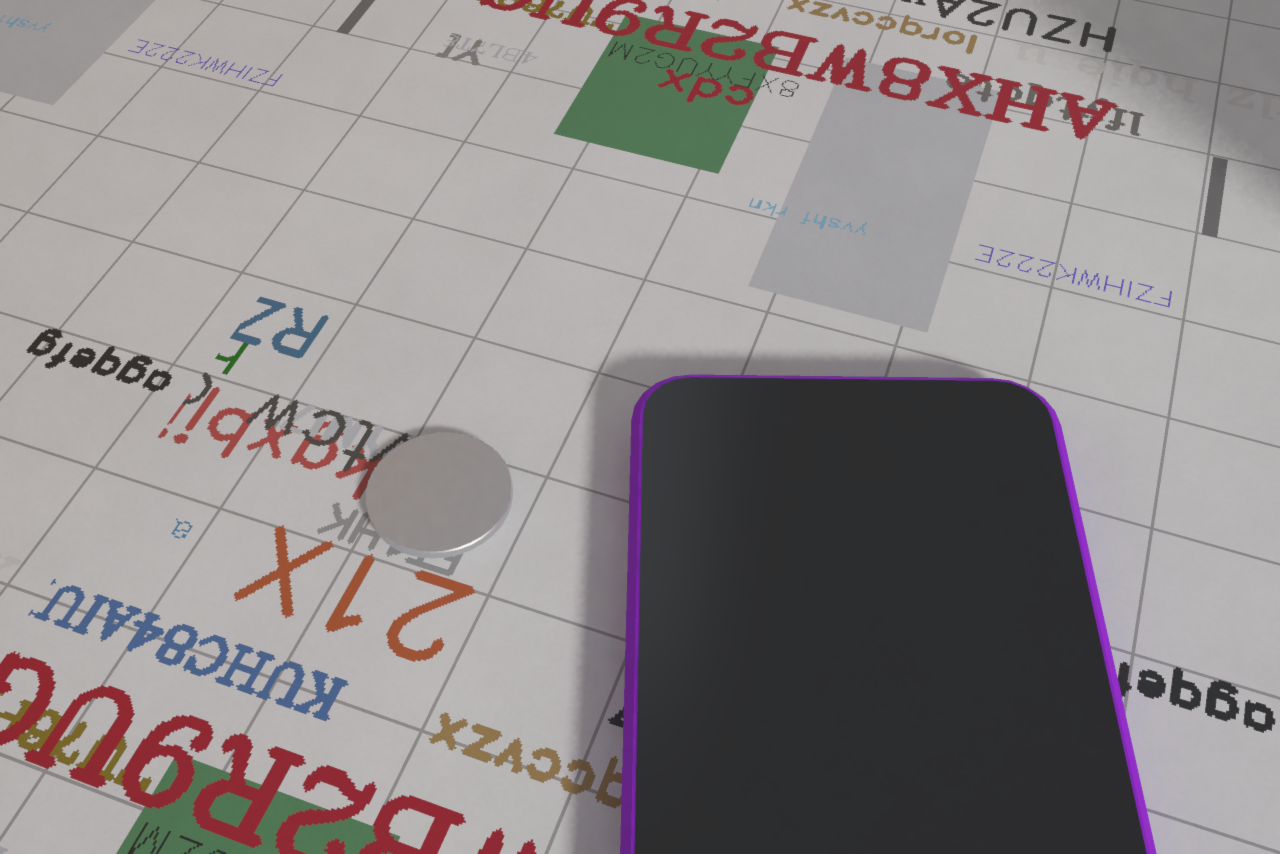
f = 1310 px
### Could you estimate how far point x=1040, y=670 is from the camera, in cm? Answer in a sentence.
Point x=1040, y=670 sits about 19 centimetres away.

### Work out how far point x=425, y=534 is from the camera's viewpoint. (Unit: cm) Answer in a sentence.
Point x=425, y=534 sits about 22 centimetres away.

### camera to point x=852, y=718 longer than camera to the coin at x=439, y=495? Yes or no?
No

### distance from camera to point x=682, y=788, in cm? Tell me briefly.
18 centimetres.

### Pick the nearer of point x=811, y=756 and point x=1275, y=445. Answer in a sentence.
Point x=811, y=756 sits closer.

